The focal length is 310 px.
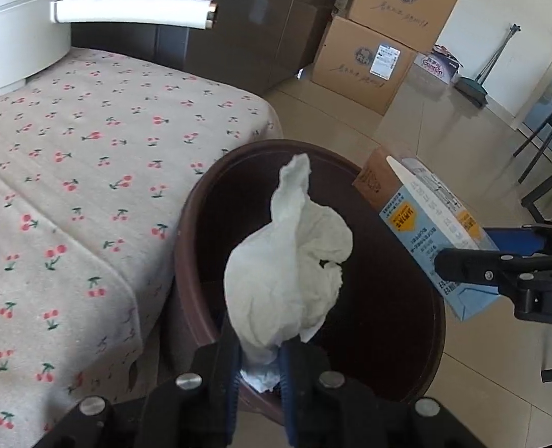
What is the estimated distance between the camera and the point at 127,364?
213 mm

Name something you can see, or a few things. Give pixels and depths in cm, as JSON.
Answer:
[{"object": "dark brown bin", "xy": [191, 248], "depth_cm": 18.2}, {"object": "carton", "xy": [425, 228], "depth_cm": 16.9}, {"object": "crumpled white tissue", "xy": [289, 283], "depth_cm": 10.4}]

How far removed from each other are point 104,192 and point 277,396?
17.9 centimetres

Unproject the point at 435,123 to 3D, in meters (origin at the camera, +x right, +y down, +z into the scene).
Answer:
(0.754, -0.483, 1.298)

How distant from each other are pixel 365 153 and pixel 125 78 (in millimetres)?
746

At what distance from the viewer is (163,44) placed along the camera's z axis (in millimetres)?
457

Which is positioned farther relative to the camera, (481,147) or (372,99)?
(481,147)

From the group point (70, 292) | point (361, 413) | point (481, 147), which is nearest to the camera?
point (361, 413)

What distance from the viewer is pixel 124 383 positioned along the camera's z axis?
21.6cm

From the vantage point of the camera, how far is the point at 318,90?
109.2 centimetres

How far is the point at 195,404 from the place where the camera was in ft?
0.22

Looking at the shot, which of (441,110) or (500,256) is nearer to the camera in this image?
(500,256)

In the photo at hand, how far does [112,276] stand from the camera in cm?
16.3

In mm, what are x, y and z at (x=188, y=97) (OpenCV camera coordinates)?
(-92, -137, 309)

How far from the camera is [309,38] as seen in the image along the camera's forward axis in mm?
984

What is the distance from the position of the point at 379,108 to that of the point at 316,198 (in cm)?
95.4

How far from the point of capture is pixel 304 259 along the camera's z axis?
0.11 meters

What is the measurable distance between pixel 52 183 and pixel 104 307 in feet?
0.38
